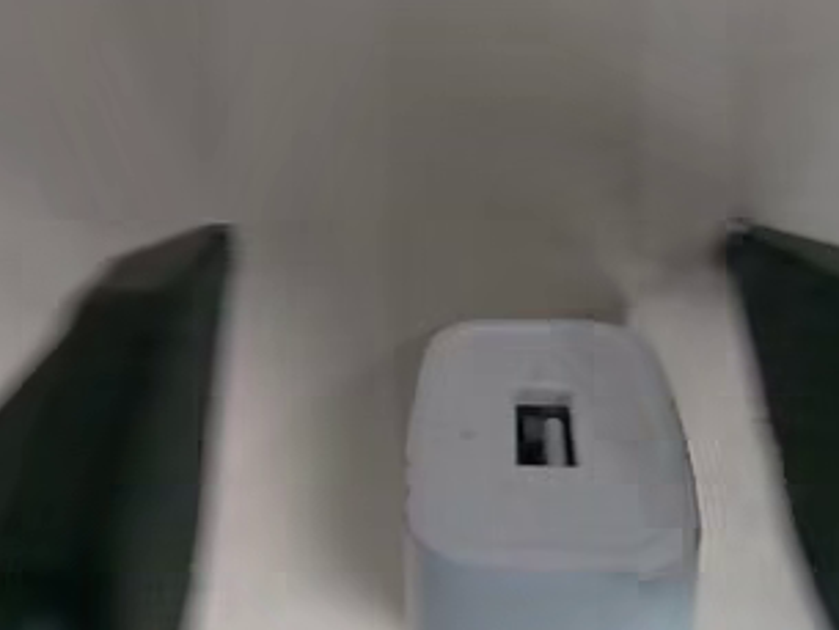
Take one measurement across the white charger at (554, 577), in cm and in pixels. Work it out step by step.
Real size ≈ 2.3 cm
Endpoints: (408, 577), (697, 577)
Apparent size = 697 - 408 = 289 px
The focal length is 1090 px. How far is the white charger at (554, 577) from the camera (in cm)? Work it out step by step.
Distance from the camera = focal length · real size / apparent size = 1090 · 2.3 / 289 = 8.7 cm
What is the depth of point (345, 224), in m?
0.111
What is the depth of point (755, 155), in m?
0.105
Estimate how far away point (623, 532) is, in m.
0.087
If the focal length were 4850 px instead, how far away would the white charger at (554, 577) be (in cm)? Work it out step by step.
Distance from the camera = focal length · real size / apparent size = 4850 · 2.3 / 289 = 38.6 cm
